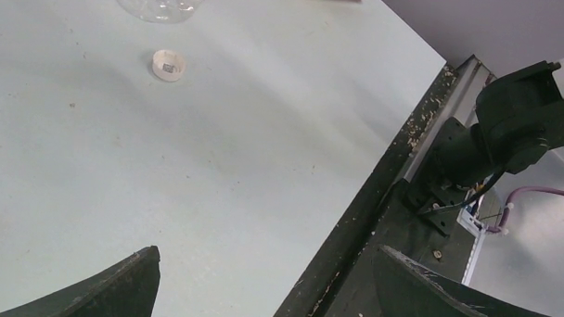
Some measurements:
A caption banner slides in from one edge of the photo. From which edge, top or bottom, must it come to cover the bottle at (154, 5) before the white cap at (169, 65)?
Options: bottom | top
top
Ranking the objects by how close they appear to the image's bottom edge, closest first, does the bottle at (154, 5) rank above the white cap at (169, 65)?
Options: yes | no
no
If you pull the white cap at (169, 65) toward the centre of the photo, on which side of it are you, left or right?
Options: left | right
right
Relative to the bottle at (154, 5), is the camera's pointing error a rightward one?
Options: yes | no
yes
